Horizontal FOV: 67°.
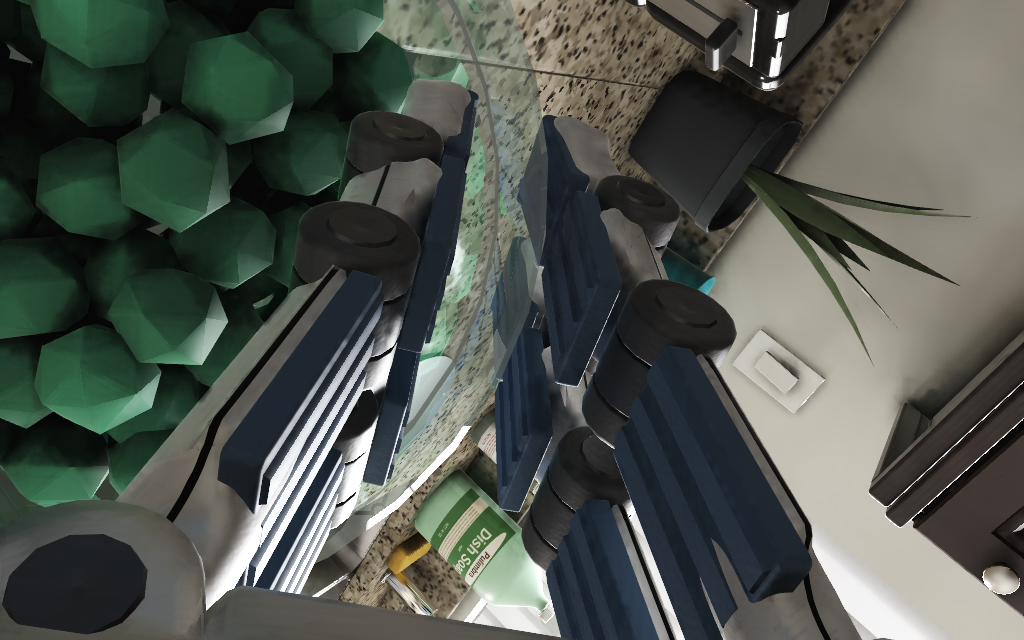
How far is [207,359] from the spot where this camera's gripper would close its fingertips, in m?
0.060

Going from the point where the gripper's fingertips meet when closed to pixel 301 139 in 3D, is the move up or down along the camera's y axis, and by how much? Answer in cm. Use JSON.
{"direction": "up", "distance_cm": 2.3}

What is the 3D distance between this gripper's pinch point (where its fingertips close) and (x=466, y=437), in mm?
1256

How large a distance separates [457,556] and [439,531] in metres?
0.057

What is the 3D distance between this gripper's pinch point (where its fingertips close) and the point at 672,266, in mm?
990

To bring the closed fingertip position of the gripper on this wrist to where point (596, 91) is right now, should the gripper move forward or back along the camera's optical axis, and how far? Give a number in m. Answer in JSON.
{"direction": "forward", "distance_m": 0.692}

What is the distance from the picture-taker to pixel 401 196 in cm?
10.7

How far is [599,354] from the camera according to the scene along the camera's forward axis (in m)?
0.118

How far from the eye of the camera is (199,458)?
0.064 m

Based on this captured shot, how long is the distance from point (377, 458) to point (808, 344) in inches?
44.88

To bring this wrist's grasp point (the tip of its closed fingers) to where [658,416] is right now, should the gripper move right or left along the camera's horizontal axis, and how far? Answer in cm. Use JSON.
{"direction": "right", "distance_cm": 2.3}

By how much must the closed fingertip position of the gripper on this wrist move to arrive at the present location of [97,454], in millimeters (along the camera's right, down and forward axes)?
(-79, 40, 9)

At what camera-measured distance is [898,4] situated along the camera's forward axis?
0.995 m

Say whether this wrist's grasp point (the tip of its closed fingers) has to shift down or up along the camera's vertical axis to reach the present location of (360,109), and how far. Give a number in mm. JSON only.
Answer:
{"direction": "up", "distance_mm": 34}

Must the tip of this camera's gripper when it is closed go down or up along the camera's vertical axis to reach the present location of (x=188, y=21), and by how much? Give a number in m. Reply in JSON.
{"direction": "up", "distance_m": 0.041}

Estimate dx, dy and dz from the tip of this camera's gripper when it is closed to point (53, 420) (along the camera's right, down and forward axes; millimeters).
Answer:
(-87, 33, 8)

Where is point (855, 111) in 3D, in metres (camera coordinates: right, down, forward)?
(0.474, -0.288, 1.065)

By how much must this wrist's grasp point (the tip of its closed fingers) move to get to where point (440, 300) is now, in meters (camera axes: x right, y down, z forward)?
(-0.004, 0.010, -0.043)

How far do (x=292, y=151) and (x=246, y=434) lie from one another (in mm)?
103

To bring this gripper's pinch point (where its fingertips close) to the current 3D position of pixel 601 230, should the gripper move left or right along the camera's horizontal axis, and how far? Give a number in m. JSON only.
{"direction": "right", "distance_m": 0.019}
